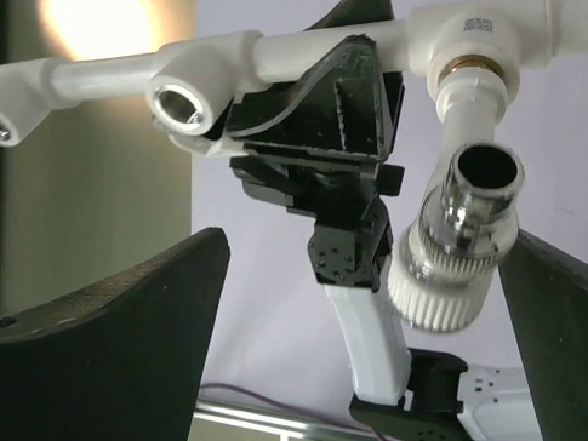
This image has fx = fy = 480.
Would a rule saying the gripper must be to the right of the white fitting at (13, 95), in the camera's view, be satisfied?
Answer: yes
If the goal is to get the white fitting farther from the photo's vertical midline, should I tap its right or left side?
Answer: right
